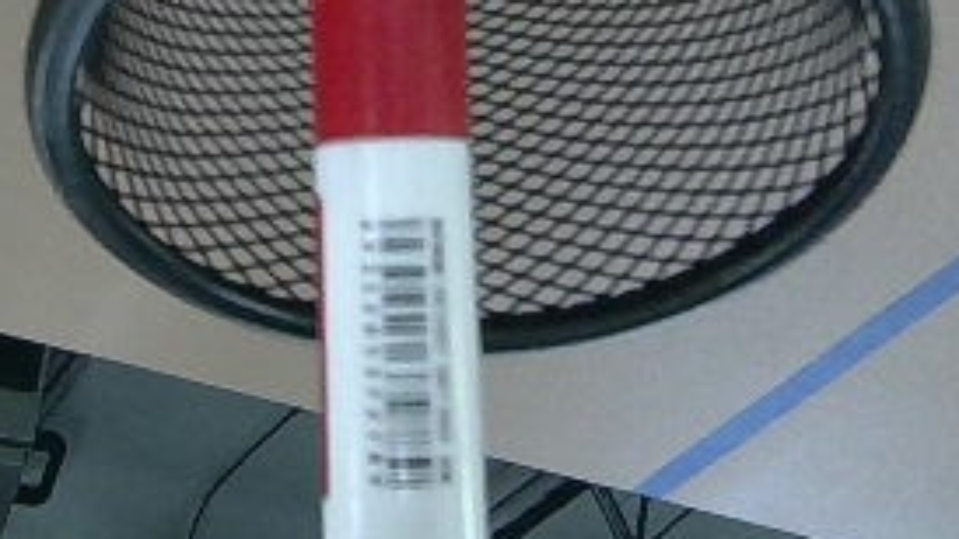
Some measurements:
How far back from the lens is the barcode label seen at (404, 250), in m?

0.143 m

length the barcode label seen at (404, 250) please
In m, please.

0.023 m

